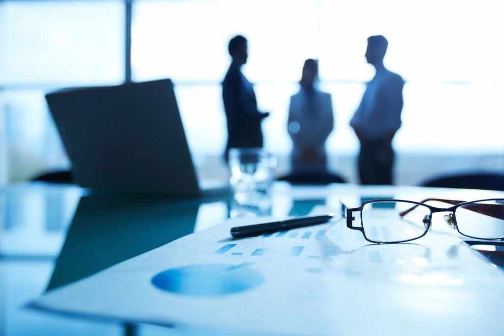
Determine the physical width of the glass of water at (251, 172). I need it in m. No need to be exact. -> 0.08 metres
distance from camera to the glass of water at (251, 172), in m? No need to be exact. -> 0.79 metres
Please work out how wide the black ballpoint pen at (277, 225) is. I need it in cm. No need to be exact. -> 1 centimetre
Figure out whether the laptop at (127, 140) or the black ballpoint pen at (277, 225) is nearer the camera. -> the black ballpoint pen
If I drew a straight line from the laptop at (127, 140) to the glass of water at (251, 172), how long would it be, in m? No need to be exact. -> 0.22 metres
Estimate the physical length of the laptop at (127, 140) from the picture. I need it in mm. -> 338 millimetres
